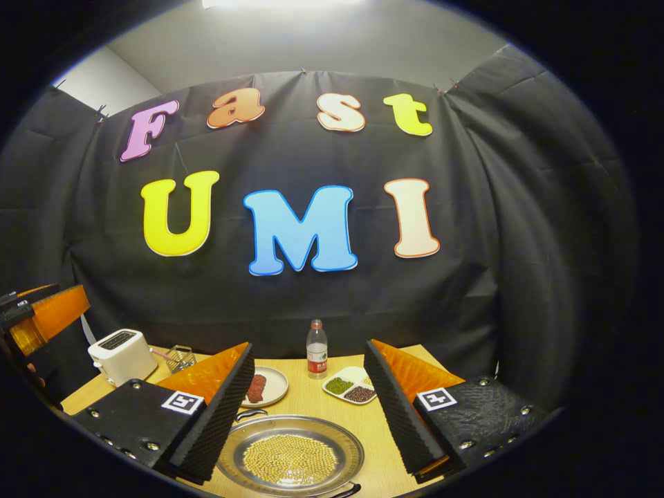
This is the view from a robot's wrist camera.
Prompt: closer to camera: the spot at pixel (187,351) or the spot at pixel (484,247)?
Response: spot at pixel (187,351)

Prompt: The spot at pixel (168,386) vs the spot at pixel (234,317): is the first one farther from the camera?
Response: no

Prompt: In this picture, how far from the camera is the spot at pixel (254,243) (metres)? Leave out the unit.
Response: 0.650

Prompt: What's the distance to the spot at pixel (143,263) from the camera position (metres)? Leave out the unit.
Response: 0.568

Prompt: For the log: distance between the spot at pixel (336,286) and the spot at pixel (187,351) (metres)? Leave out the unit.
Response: 0.573

